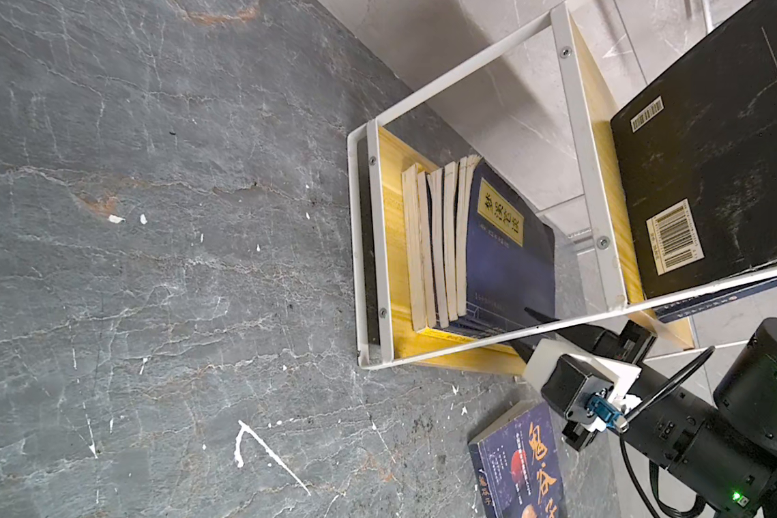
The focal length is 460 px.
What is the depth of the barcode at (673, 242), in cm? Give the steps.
Physical span ≈ 3.7 cm
Opposite edges: (664, 210), (681, 266)
Span in pixels = √((681 - 664)² + (266 - 210)²) = 59 px
Distance from the camera = focal length × physical span / span in pixels = 460 × 3.7 / 59 = 28.8 cm
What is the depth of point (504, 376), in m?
0.574
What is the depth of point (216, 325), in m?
0.281
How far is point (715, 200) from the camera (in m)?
0.279
